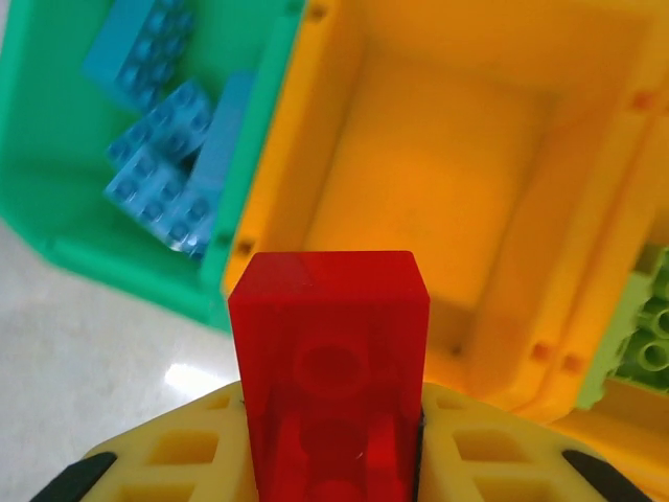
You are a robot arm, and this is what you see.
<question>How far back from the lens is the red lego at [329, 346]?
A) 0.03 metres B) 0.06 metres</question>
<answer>B</answer>
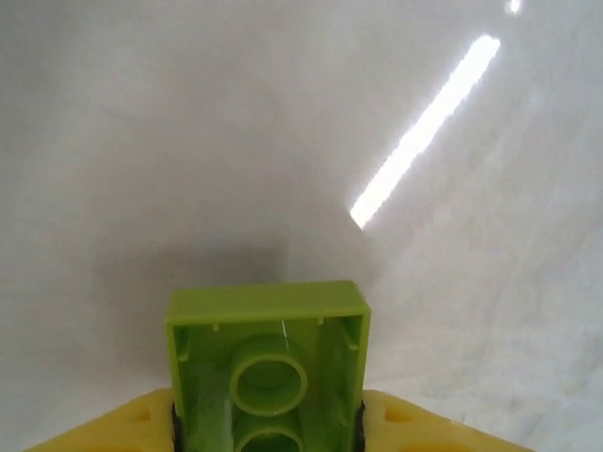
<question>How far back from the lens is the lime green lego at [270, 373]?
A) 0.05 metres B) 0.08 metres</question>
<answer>B</answer>
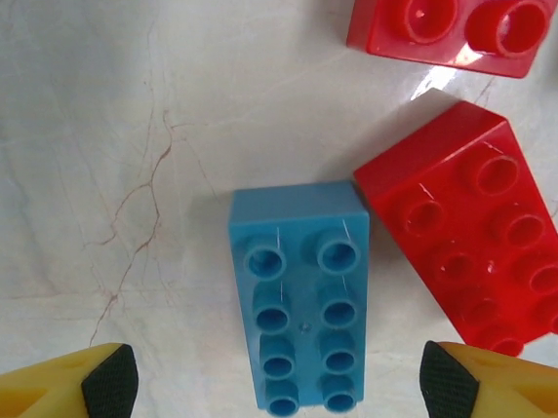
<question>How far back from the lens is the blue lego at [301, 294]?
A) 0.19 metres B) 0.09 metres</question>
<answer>B</answer>
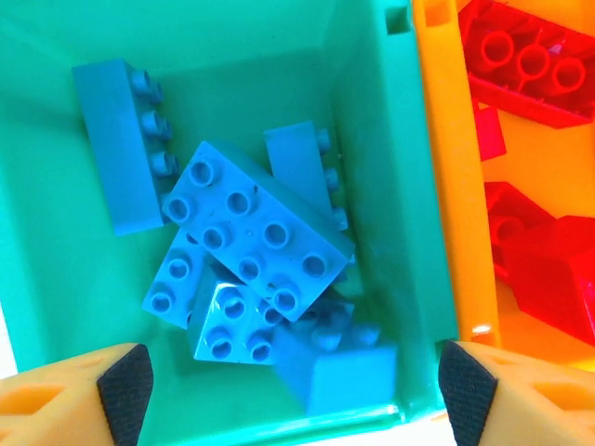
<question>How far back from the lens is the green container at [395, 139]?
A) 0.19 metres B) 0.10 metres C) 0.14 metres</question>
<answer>B</answer>
